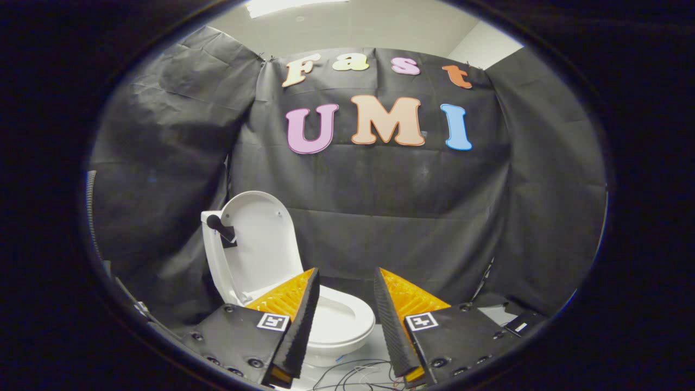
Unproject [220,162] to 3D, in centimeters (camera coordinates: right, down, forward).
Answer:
(-70.7, -24.8, 74.7)

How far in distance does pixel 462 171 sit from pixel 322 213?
0.718 meters

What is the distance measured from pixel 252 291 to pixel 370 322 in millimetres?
390

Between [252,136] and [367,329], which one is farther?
[252,136]

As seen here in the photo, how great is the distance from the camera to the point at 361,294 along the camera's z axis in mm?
824

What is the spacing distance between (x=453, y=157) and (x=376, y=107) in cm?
45.5

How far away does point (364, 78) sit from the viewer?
2.329 ft

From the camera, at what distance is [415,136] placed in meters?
0.722

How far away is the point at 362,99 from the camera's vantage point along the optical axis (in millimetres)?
729

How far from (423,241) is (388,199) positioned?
29.4 centimetres

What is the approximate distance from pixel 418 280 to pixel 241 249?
81.3cm

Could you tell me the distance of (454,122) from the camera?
2.266 feet

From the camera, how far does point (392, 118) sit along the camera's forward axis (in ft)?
2.376

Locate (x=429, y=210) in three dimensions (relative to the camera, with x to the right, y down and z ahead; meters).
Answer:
(0.366, 0.042, 0.776)

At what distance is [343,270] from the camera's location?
0.834 m

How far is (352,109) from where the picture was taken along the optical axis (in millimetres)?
750

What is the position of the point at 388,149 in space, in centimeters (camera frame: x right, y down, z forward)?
(17.0, -27.9, 76.2)

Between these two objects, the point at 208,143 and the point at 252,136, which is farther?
the point at 252,136

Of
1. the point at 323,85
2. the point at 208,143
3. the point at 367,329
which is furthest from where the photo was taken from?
the point at 323,85

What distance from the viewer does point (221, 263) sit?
38.6 cm

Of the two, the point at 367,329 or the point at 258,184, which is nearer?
the point at 367,329

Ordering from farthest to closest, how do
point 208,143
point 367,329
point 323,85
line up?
point 323,85 > point 208,143 > point 367,329

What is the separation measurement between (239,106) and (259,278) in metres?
1.022
